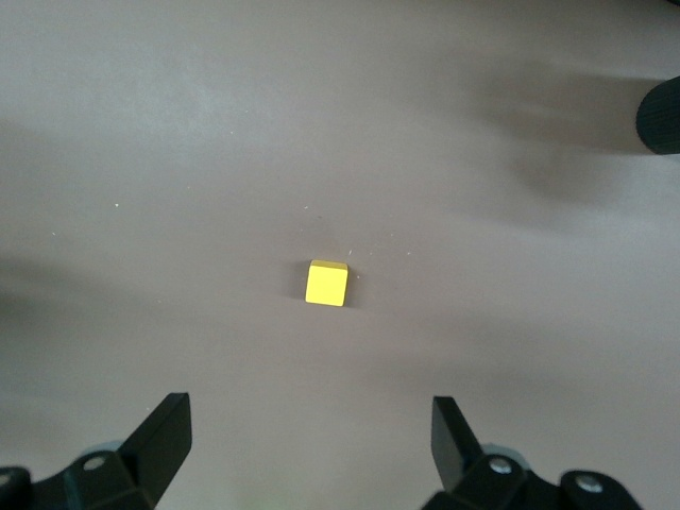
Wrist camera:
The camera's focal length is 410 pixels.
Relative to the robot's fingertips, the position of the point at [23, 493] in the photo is lower.
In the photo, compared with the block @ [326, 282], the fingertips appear lower.
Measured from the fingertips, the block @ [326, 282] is 0.372 m away.
